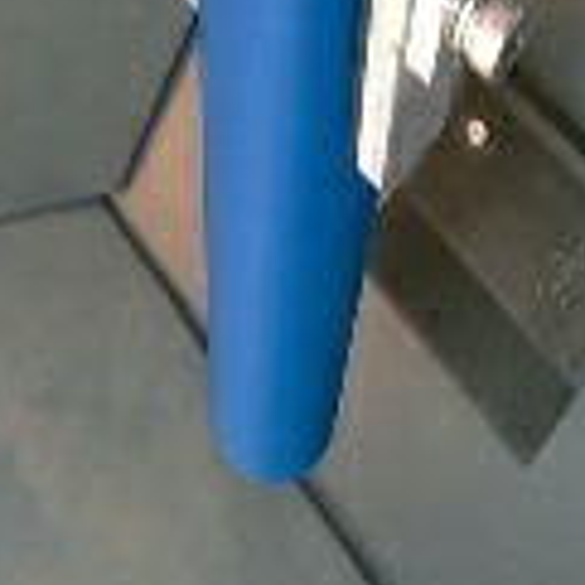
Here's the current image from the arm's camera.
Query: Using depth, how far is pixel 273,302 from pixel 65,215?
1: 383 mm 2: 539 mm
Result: 1
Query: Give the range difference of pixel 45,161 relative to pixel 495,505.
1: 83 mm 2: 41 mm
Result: 1
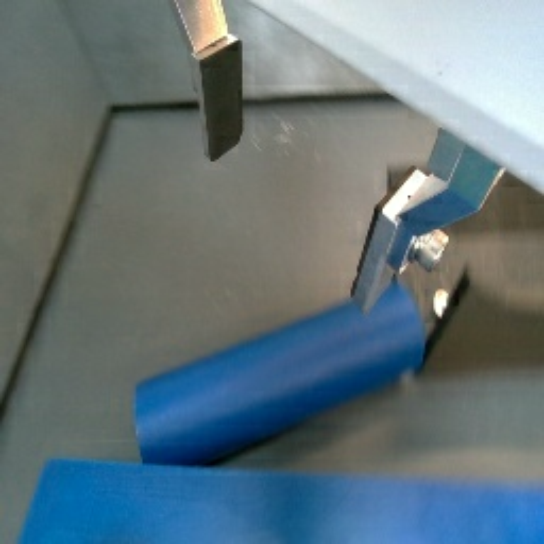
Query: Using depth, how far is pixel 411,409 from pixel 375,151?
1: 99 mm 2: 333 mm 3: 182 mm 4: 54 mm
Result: 3
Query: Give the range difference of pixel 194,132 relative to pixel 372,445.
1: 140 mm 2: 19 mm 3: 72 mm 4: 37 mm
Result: 1
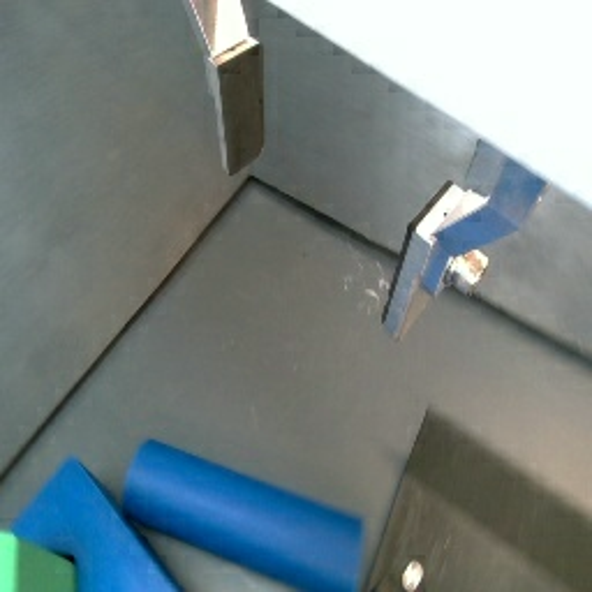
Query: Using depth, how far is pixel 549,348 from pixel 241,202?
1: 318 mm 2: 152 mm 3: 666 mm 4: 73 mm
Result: 1
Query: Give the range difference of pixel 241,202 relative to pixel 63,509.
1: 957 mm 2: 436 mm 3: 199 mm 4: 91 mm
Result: 3
